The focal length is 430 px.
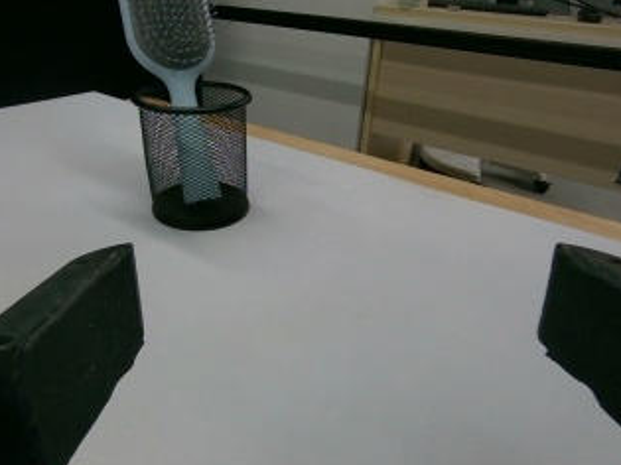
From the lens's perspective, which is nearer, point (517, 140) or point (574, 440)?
point (574, 440)

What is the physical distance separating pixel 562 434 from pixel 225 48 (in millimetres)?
1824

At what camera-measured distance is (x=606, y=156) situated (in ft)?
4.074

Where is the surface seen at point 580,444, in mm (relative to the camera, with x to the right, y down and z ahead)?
(126, 99, 201)

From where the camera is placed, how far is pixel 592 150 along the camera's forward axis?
125.5 cm

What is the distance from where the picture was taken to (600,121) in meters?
1.208

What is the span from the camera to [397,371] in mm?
231

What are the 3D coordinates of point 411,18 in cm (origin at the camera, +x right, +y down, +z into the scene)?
(30.7, -65.4, 131.1)

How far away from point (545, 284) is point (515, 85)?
45.94 inches

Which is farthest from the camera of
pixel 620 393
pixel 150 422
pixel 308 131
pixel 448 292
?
pixel 308 131

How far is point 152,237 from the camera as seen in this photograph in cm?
32.8

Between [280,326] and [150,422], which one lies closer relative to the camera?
[150,422]

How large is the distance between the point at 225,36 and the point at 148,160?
1.590m

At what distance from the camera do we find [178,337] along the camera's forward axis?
0.791 ft

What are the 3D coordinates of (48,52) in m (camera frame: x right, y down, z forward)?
(-0.680, -0.468, 1.087)

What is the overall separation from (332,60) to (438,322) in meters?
1.429

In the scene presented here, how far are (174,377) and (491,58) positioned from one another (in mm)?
1358

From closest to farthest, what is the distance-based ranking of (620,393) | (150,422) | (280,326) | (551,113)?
(620,393), (150,422), (280,326), (551,113)

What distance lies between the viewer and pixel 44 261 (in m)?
0.291

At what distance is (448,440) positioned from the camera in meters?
0.198

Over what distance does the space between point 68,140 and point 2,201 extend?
0.520ft

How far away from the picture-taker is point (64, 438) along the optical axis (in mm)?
63
